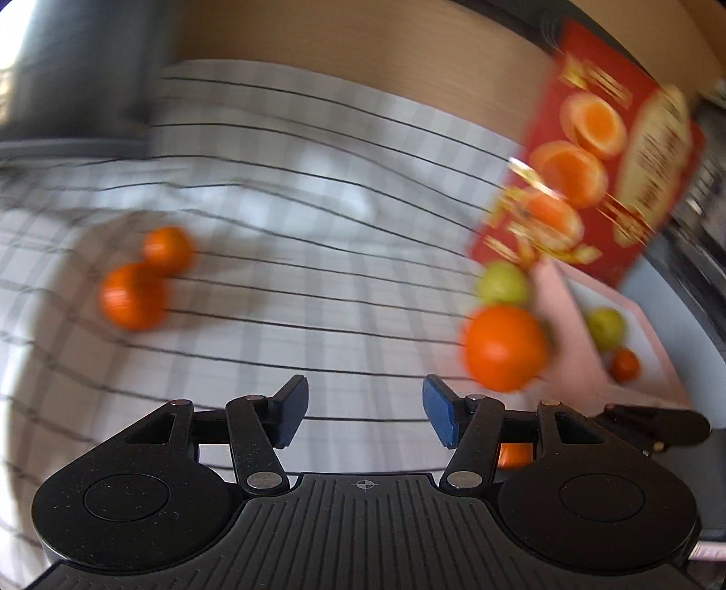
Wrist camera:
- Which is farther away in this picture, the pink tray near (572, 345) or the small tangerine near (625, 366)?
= small tangerine
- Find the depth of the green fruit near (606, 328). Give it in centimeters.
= 33.5
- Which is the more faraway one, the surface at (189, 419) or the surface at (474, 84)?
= surface at (474, 84)
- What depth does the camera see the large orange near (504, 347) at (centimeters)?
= 23.1
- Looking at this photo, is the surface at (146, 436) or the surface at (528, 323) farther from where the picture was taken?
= surface at (528, 323)
